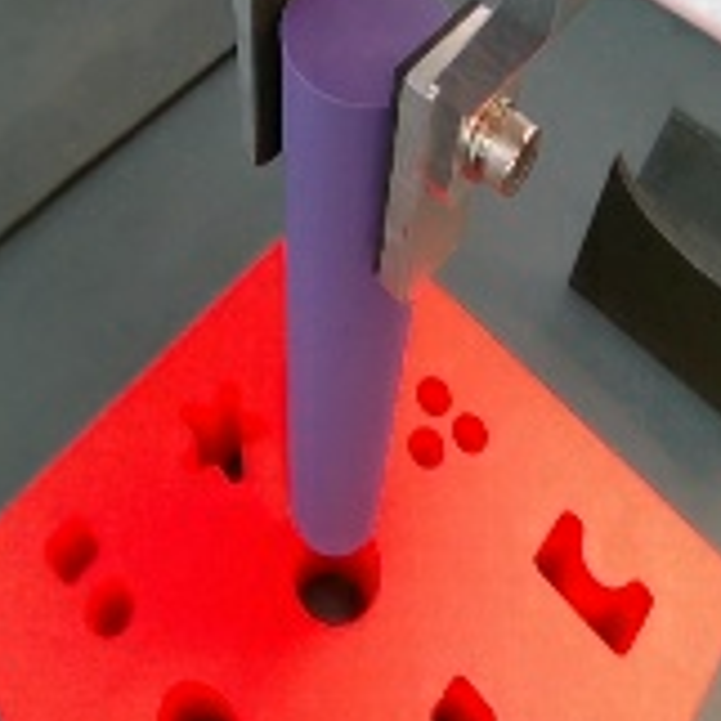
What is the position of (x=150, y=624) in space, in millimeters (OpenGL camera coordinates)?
(-79, -74, -260)

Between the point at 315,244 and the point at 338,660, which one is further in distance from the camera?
the point at 338,660

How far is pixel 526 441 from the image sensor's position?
306 mm

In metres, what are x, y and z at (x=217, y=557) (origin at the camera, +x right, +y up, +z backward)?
(-0.056, -0.058, -0.273)

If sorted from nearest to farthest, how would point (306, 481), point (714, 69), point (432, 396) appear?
1. point (306, 481)
2. point (432, 396)
3. point (714, 69)

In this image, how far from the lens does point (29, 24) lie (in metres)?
0.386

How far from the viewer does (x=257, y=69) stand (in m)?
0.141

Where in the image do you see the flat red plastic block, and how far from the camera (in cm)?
[154, 467], 28.7 cm

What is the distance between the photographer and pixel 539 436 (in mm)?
308

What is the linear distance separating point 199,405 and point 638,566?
0.185 metres

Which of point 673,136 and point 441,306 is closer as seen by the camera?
point 441,306

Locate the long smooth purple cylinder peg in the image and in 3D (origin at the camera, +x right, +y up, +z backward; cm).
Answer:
(338, 288), at (-0.5, 1.2, -16.1)

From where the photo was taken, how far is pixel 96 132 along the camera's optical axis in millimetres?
417

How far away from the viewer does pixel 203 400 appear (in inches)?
11.87

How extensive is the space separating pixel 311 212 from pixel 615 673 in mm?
193

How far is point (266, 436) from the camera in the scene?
0.297 m

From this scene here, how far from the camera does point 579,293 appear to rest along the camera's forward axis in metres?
0.405

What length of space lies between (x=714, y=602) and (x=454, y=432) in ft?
0.361

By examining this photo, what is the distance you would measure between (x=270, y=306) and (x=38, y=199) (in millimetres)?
175
